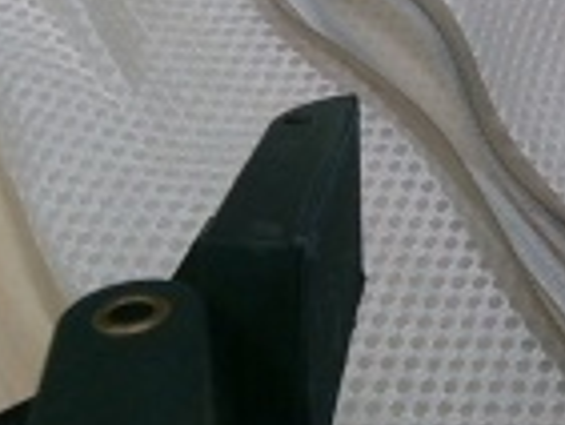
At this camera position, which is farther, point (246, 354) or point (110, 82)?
point (110, 82)

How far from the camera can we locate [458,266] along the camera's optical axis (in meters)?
0.17

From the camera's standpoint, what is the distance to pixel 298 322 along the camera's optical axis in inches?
2.94

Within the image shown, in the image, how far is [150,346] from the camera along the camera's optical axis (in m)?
0.07

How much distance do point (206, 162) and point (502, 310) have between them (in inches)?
2.65

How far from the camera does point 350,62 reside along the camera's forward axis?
19.5 cm

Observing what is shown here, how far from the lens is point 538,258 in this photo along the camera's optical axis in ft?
0.56

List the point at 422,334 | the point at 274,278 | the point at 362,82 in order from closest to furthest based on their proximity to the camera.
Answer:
the point at 274,278 → the point at 422,334 → the point at 362,82

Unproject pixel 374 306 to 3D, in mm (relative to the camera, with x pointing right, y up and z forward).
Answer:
(18, -18, 170)

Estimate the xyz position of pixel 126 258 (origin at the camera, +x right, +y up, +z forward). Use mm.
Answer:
(-28, -8, 176)

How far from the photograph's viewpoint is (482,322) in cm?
16.7

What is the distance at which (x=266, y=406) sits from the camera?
0.08 metres

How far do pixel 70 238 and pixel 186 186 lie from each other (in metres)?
0.02

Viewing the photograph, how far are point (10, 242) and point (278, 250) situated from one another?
12.4 centimetres

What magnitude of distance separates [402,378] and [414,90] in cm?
6.2

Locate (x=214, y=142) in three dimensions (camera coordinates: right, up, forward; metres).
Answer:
(-0.013, 0.015, 0.189)

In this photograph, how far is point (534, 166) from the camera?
0.592 ft

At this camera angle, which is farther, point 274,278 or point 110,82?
point 110,82

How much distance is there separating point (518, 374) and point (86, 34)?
116 millimetres

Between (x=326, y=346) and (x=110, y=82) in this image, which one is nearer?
(x=326, y=346)

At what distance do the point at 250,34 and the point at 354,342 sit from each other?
77mm

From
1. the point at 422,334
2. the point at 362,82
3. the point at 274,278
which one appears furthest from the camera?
the point at 362,82

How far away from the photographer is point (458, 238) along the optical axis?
17.5 centimetres
